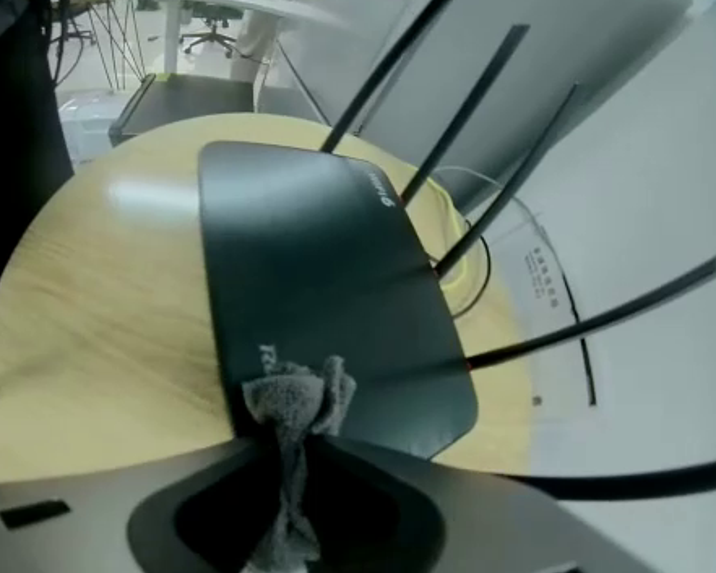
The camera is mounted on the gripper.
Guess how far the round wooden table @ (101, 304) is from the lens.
Around 0.103 meters.
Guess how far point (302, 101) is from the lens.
Around 0.445 meters.
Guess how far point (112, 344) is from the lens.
Around 0.099 meters.
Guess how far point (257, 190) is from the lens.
Around 0.150 meters.
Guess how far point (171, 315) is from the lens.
Around 0.127 meters.
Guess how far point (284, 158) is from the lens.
Around 0.179 meters.
